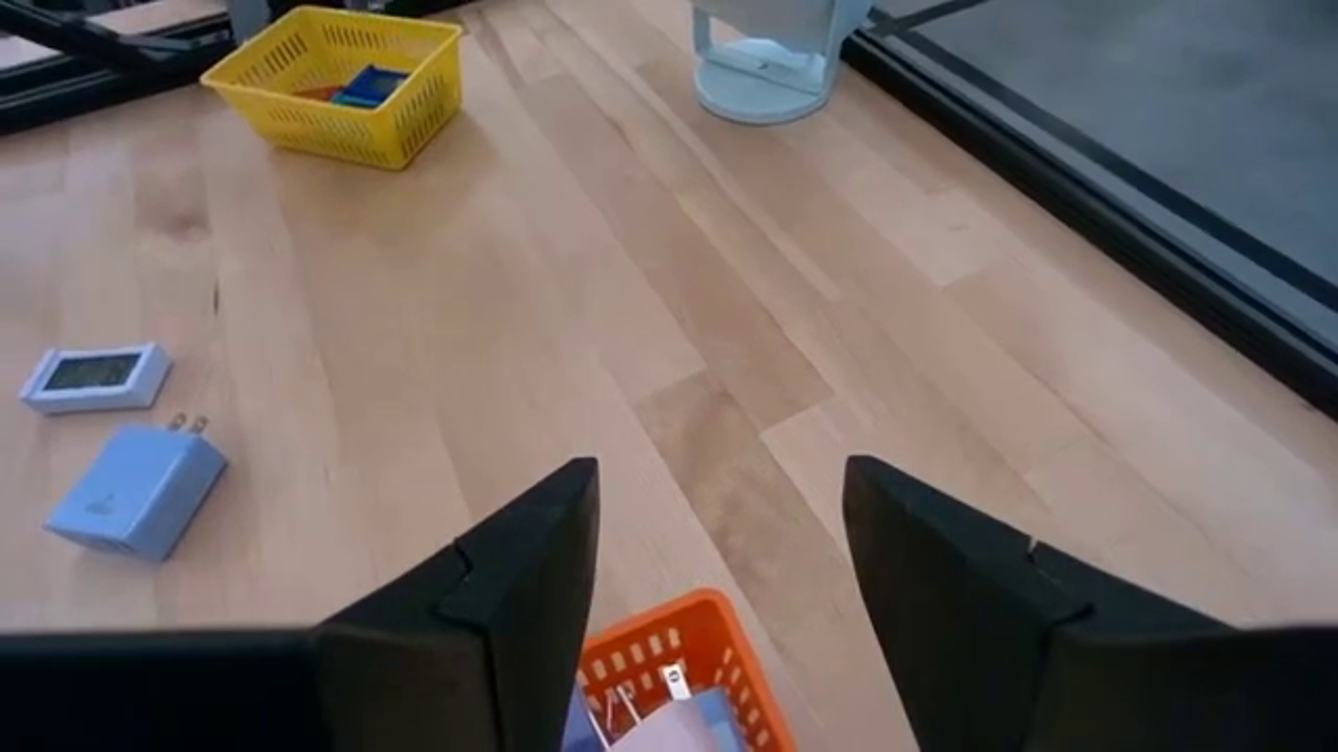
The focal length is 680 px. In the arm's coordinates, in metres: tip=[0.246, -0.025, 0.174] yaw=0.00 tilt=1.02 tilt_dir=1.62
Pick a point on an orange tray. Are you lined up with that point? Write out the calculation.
Orange tray: pixel (684, 633)
Where the gripper would land if it went straight down: (735, 692)
Offset right in the picture ≈ -0.017 m
Offset up in the picture ≈ 0.020 m
Picture right, in the arm's axes = (cos(yaw), sin(yaw)) = (cos(0.00), sin(0.00)) = (1.000, 0.000)
Picture up, in the arm's axes = (-sin(yaw), cos(yaw)) = (0.000, 1.000)
Move = offset right × picture right + offset up × picture up = -0.017 × (1.000, 0.000) + 0.020 × (0.000, 1.000) = (-0.017, 0.020) m
Goal = tip + move = (0.246, -0.025) + (-0.017, 0.020) = (0.229, -0.005) m
Length of the move = √((-0.017)² + 0.020²) = 0.026 m
Lined up (within 0.02 m)? 0.026 ≥ 0.02, so no
